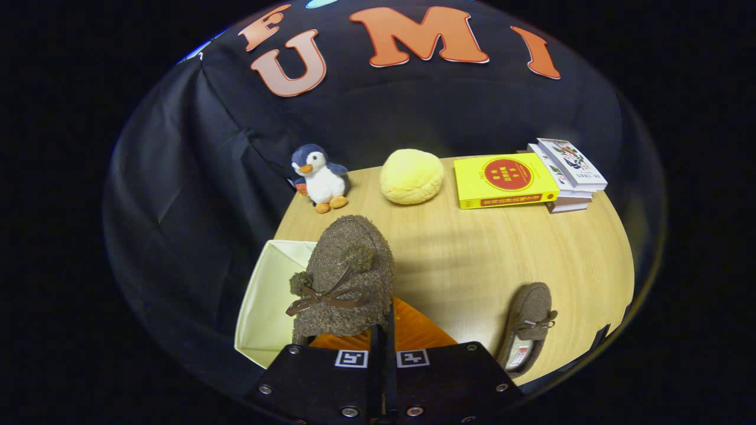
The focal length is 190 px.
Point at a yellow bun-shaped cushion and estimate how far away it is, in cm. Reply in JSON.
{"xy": [413, 169], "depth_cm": 42.7}
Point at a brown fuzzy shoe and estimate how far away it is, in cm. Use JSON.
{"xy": [531, 317], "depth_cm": 20.9}
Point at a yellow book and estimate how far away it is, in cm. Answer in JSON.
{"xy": [499, 179], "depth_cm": 41.0}
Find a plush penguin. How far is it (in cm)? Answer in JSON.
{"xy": [326, 180], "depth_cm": 51.7}
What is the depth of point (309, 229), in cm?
56.3
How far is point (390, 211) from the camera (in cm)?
50.6
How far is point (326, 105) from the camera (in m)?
0.54
